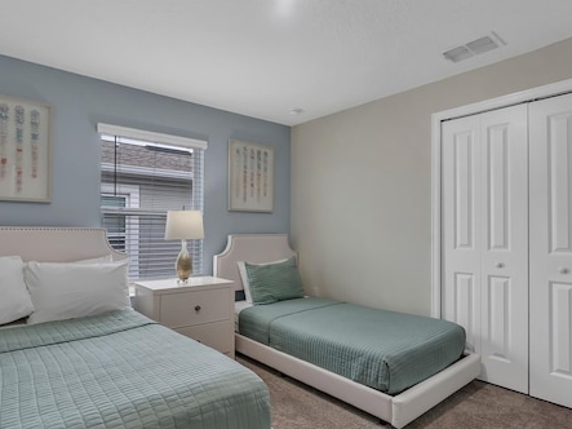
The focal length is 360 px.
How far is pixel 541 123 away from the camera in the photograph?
97.4 inches

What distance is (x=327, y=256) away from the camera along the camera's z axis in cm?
380

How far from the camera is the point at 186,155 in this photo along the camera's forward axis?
343 cm

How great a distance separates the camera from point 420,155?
3086 mm

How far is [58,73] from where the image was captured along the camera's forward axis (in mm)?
2685

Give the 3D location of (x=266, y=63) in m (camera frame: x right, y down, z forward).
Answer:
(-0.15, -1.08, 2.66)

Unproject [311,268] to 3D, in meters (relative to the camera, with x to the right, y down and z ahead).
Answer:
(0.28, 0.60, 3.96)

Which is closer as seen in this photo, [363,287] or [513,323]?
[513,323]

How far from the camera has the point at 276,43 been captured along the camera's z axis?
2.37 metres

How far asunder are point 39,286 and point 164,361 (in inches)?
44.9

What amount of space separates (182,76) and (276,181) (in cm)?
161

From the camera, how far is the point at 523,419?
214cm

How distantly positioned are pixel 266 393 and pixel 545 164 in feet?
7.54

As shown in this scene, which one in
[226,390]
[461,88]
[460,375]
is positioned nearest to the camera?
[226,390]

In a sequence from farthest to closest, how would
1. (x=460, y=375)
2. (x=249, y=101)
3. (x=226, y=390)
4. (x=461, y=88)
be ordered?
(x=249, y=101) → (x=461, y=88) → (x=460, y=375) → (x=226, y=390)

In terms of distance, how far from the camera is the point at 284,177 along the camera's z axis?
4200 millimetres

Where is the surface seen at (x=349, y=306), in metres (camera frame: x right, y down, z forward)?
(0.56, 0.84, 3.22)

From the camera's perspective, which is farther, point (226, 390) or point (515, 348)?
point (515, 348)

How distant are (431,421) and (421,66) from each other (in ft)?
7.87

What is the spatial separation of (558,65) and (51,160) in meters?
3.51

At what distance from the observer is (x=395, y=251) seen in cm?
322

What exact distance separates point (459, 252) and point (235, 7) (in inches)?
91.0

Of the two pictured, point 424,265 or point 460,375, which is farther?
point 424,265
